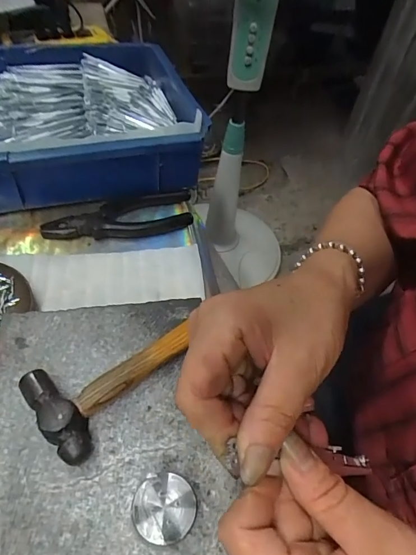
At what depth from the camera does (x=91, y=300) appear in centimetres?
38.0

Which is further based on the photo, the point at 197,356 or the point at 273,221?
the point at 273,221

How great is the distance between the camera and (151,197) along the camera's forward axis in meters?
0.46

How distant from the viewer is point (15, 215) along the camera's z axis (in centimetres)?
43.6

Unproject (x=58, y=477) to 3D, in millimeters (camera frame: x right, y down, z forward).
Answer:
(-88, 117, 231)

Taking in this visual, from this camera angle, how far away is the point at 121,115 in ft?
1.60

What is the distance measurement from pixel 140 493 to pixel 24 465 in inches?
2.97

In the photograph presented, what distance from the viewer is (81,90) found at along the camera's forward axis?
57.5 centimetres

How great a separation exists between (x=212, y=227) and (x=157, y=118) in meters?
0.56

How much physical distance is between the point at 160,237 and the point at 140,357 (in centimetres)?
19.4

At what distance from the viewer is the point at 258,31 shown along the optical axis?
712 mm

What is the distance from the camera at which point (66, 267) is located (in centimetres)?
39.7

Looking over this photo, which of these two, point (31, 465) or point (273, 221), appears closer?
point (31, 465)

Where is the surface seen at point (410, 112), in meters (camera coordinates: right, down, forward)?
(0.459, -0.374, 0.895)

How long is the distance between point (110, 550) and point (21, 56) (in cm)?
63.2

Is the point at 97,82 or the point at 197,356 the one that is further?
the point at 97,82

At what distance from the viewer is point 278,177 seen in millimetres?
1506

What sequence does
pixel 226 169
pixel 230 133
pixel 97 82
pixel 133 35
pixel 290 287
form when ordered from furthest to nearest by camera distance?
pixel 133 35 → pixel 226 169 → pixel 230 133 → pixel 97 82 → pixel 290 287

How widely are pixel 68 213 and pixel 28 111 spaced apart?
0.625 feet

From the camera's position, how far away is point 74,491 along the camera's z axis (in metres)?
0.23

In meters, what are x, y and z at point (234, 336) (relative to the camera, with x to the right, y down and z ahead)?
(0.012, 0.026, 0.176)

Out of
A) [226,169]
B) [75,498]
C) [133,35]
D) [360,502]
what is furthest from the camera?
[133,35]

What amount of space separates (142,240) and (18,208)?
0.463 ft
